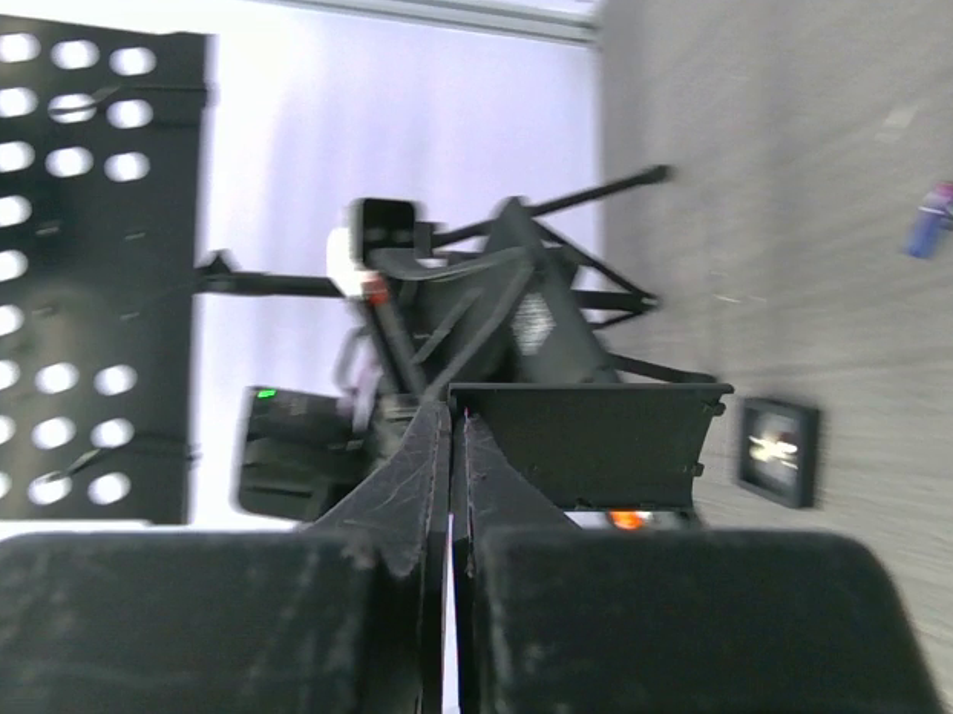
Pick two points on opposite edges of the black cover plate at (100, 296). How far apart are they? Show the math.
Actual size ≈ 39.4 cm
Opposite edges: (4, 518), (29, 19)
Size in pixels = √((29 - 4)² + (518 - 19)²) = 500 px
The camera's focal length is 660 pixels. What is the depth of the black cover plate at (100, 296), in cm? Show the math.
Depth = focal length · actual size / size in pixels = 660 · 39.4 / 500 = 52.0 cm
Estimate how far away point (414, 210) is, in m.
0.389
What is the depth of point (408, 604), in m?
0.046
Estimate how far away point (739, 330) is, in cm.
55.4
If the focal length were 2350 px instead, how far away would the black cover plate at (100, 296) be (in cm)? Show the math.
Depth = focal length · actual size / size in pixels = 2350 · 39.4 / 500 = 185.2 cm
